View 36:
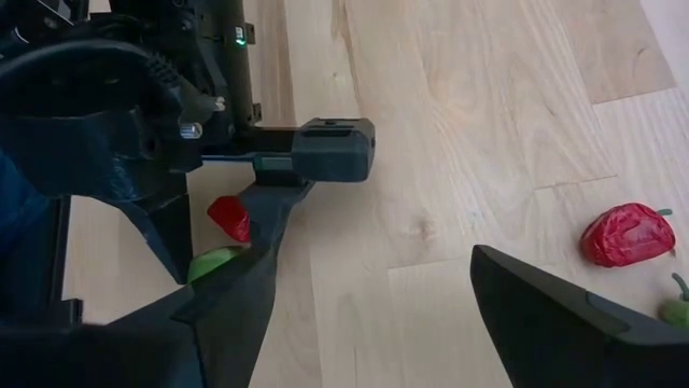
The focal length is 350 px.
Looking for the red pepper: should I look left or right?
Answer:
Right.
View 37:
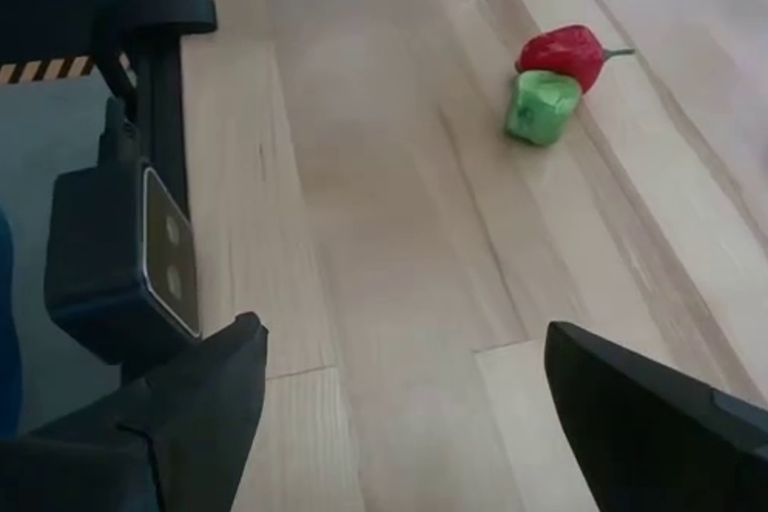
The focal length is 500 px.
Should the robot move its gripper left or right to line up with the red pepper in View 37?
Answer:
Right.
